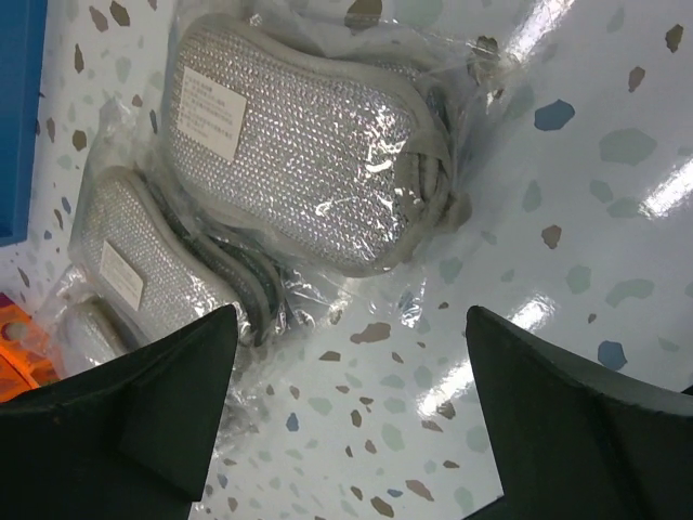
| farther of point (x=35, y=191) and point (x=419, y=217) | point (x=35, y=191) |
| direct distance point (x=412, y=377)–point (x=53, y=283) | 15.4 inches |
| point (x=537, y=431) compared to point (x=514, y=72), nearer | point (x=537, y=431) |
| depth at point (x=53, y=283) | 17.1 inches |
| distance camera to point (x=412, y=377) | 10.2 inches |
